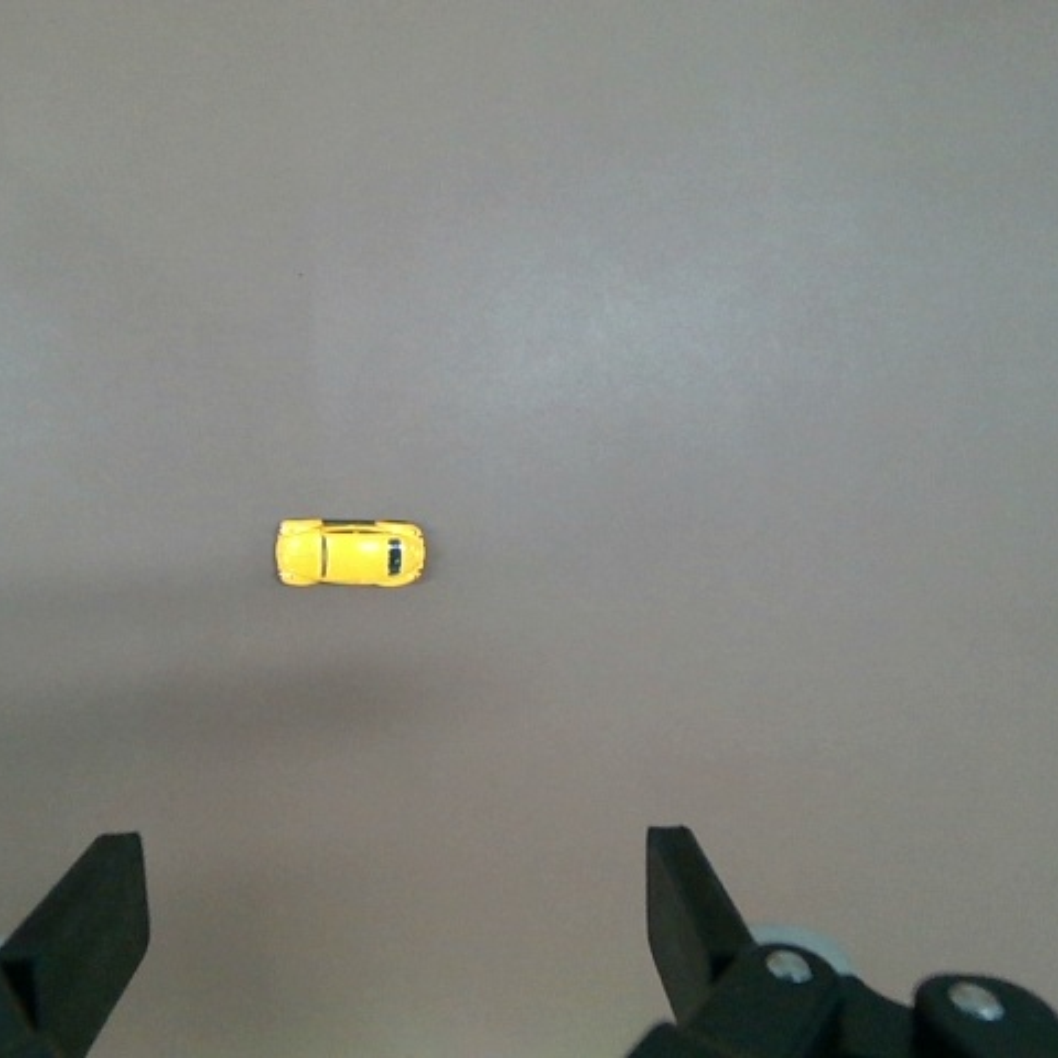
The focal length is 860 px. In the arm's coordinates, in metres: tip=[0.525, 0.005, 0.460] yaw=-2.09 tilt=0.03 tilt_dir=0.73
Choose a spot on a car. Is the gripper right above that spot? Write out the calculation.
Car: pixel (351, 556)
Where the gripper would land: (455, 546)
Error right in the image ~ -0.071 m
Error up in the image ~ 0.000 m
Image right, in the arm's axes = (cos(yaw), sin(yaw)) = (cos(-2.09), sin(-2.09)) = (-0.496, -0.868)
Image up, in the arm's axes = (-sin(yaw), cos(yaw)) = (0.868, -0.496)
Move = error right * image right + error up * image up = -0.071 * (-0.496, -0.868) + 0.000 * (0.868, -0.496) = (0.035, 0.062) m
Target = tip + move = (0.525, 0.005) + (0.035, 0.062) = (0.560, 0.067) m
Length of the move = sqrt(0.035**2 + 0.062**2) = 0.071 m
Lined up (within 0.02 m)? 0.071 >= 0.02, so no
